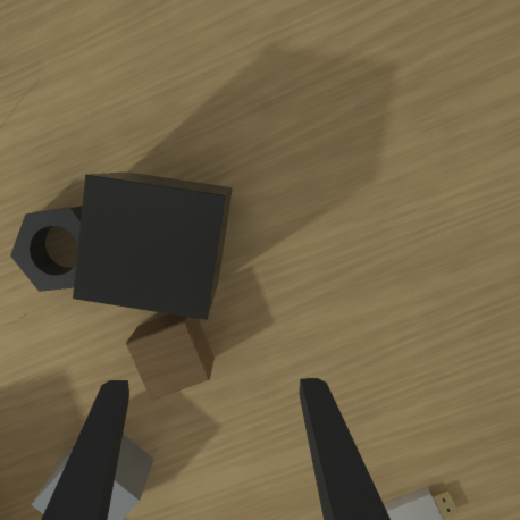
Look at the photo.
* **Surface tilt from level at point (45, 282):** 0 deg
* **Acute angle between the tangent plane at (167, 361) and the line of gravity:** 90 deg
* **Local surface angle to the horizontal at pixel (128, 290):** 0 deg
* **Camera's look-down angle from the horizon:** 80 deg
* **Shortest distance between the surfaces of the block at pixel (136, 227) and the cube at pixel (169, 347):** 14 millimeters
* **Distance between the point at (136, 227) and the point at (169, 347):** 73 millimeters
